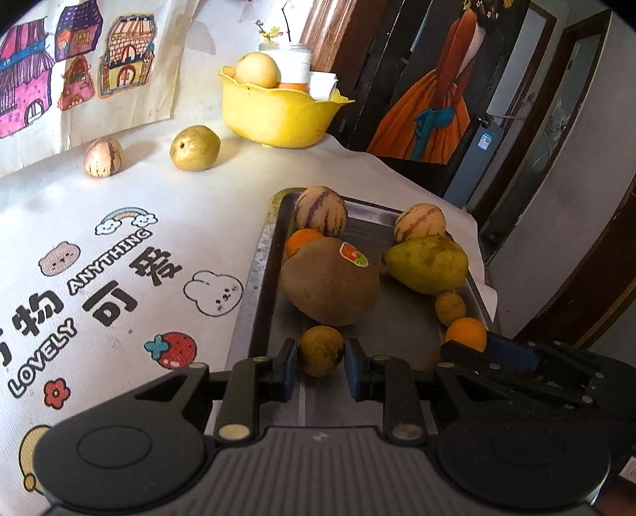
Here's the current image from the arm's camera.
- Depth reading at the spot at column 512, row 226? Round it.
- 137 cm.
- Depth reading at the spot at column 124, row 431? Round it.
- 5 cm.
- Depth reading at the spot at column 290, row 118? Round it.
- 35 cm.
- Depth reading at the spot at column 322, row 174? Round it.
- 39 cm.
